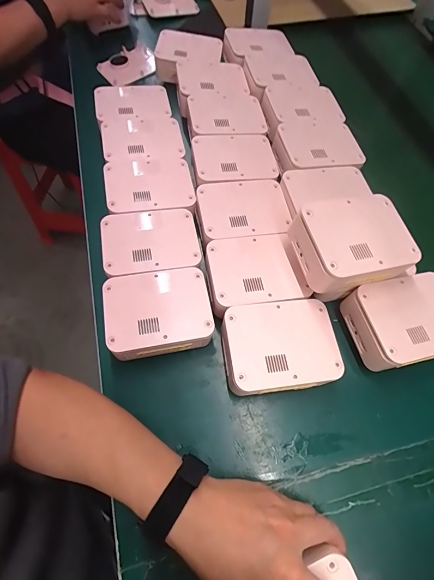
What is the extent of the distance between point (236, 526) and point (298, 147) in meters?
0.478

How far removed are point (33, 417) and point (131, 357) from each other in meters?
0.117

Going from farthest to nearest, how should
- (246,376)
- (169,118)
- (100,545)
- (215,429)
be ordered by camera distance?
(169,118) > (100,545) > (215,429) > (246,376)

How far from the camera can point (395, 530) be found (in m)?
0.324

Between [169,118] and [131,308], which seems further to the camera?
[169,118]

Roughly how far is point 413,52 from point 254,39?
452mm

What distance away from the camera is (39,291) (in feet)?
4.750

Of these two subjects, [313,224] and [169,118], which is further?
[169,118]

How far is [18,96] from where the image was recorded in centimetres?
70.8

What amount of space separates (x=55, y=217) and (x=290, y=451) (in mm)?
1278

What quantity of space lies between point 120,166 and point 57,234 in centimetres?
102.4

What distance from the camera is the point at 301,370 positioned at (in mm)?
344

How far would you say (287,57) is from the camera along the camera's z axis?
58.8 cm

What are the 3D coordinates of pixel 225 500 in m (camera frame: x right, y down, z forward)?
(0.007, 0.181, 0.268)

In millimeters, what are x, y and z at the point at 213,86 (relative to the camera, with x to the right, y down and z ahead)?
(-6, -361, 555)

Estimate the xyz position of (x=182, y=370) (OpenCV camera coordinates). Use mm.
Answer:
(-43, 102, 396)

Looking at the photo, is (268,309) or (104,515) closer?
(268,309)

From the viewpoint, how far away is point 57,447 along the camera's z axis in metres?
0.285

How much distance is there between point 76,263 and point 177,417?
1.181 metres

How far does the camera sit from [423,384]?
0.397 metres

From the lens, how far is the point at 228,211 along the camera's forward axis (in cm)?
43.2

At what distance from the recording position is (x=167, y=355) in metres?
0.400

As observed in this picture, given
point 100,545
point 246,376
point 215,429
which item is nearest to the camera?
point 246,376
